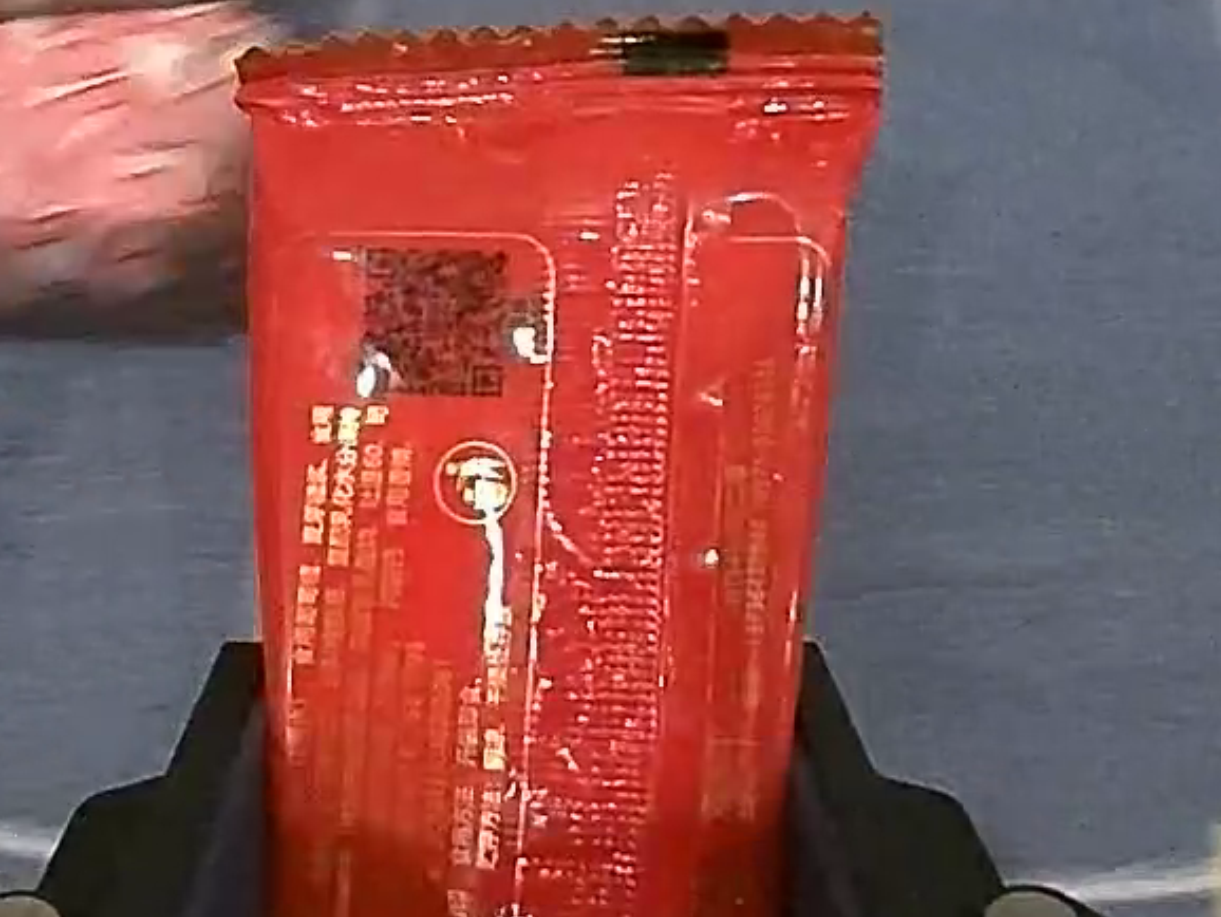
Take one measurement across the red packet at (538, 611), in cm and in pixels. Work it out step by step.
True span ≈ 4.5 cm
Opposite edges: (260, 605), (800, 618)
Span in pixels = √((800 - 260)² + (618 - 605)²) = 540 px
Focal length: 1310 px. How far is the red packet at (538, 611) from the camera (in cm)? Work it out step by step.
Distance from the camera = focal length · true span / span in pixels = 1310 · 4.5 / 540 = 10.9 cm
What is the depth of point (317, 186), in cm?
11.6
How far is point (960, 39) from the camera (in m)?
0.17
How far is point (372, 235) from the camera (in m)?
0.12
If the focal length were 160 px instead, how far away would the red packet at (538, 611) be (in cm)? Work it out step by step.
Distance from the camera = focal length · true span / span in pixels = 160 · 4.5 / 540 = 1.3 cm
